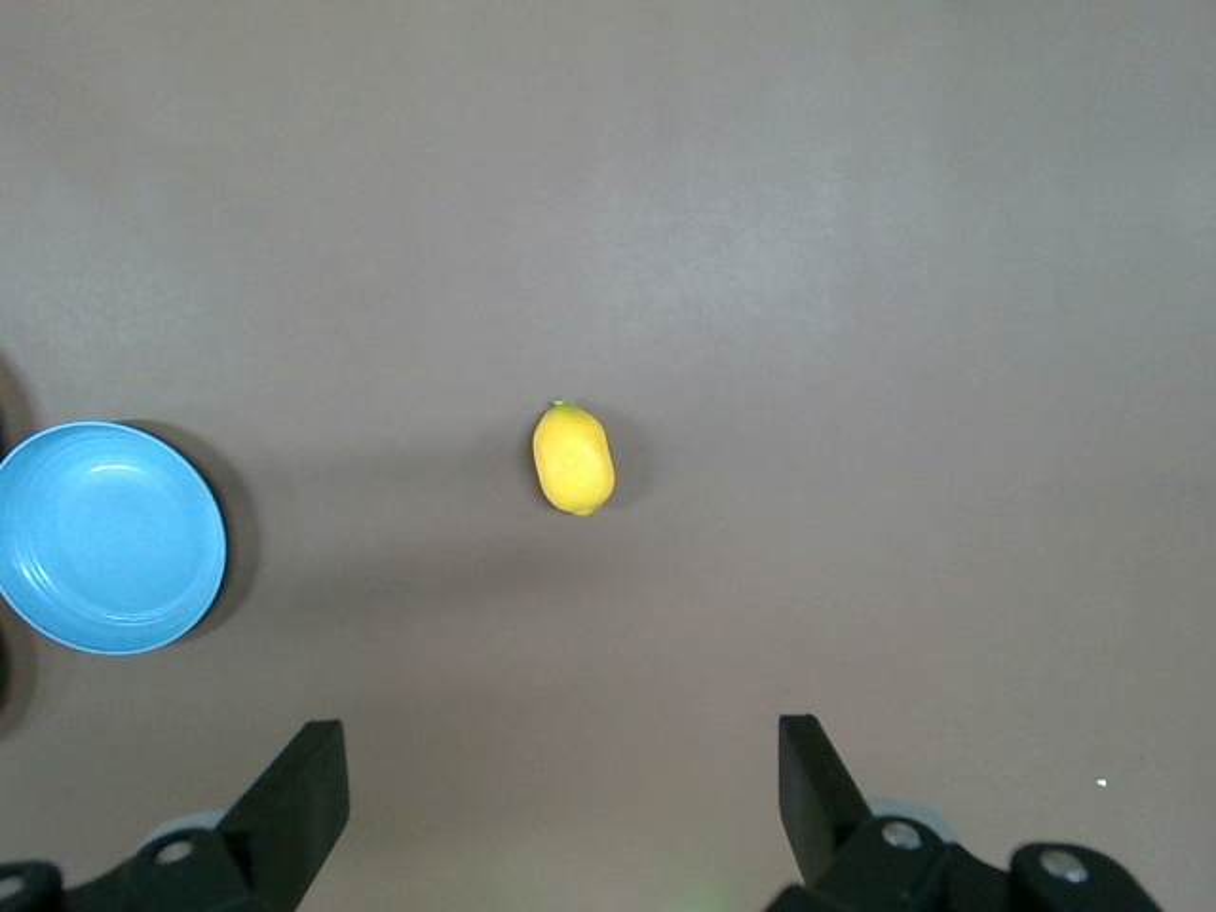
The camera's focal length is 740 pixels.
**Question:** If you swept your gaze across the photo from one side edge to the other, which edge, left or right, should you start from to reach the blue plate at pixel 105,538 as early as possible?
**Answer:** left

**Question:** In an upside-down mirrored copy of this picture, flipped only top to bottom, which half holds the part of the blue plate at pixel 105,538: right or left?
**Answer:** left

